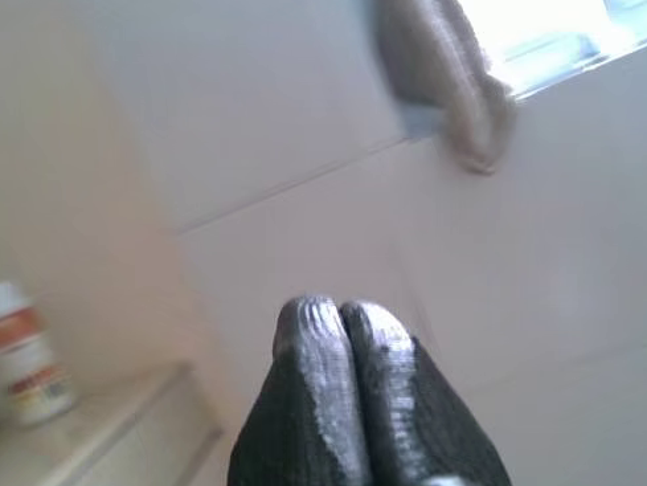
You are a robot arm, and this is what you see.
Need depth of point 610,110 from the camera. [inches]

17.2 in.

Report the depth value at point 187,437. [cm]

Around 44.1 cm.

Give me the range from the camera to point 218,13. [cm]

The depth is 46.3 cm.

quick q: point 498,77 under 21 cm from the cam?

No.

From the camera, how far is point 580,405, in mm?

Its depth is about 467 mm.

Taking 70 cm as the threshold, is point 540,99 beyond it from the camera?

No.

